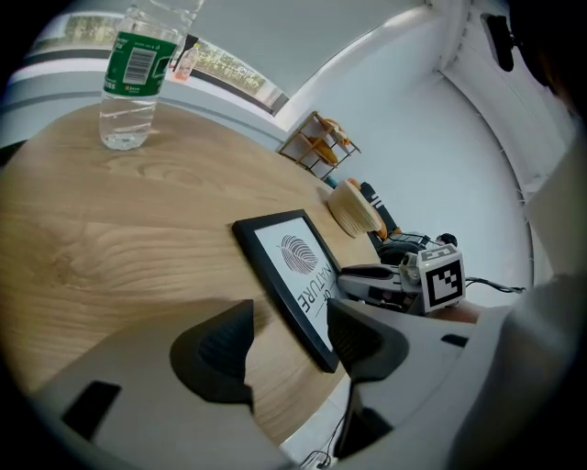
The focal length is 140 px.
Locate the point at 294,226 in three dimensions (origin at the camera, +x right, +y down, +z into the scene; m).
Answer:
(0.000, -0.009, 0.212)

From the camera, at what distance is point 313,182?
0.460m

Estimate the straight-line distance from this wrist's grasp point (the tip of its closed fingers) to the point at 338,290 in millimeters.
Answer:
128

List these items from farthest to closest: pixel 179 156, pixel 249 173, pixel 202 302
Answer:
pixel 249 173 > pixel 179 156 > pixel 202 302

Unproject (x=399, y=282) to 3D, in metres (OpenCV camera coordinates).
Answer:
(0.159, 0.076, 0.174)

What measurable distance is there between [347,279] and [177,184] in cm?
26.0

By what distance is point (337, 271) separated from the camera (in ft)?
0.776

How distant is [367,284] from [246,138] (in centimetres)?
39.4

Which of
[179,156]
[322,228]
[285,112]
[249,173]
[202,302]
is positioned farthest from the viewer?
[285,112]

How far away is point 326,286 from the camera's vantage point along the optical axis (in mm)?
193

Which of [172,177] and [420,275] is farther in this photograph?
[420,275]

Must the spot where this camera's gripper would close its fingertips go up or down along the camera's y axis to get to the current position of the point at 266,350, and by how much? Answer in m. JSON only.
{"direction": "down", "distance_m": 0.045}

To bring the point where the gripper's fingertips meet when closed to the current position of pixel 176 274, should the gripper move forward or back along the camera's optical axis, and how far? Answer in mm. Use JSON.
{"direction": "back", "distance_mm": 29}

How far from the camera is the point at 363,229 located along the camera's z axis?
1.326ft

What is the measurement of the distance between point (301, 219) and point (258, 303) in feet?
0.509

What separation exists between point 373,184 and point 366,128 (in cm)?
91.1

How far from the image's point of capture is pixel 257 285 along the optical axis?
124 millimetres

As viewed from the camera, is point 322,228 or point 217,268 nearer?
point 217,268

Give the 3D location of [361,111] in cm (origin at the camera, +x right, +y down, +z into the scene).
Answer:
(86.1, -154.8, 133.4)

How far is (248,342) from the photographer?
7.2 cm

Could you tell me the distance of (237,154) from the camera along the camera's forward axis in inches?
8.75

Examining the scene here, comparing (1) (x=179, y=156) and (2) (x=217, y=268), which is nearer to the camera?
(2) (x=217, y=268)

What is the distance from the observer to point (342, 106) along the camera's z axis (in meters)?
1.143

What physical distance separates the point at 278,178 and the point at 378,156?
7.288 feet

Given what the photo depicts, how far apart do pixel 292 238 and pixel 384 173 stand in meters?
2.284

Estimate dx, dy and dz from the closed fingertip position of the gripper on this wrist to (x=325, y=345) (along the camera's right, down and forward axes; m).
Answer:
(0.025, 0.069, 0.013)

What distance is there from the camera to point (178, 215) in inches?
4.05
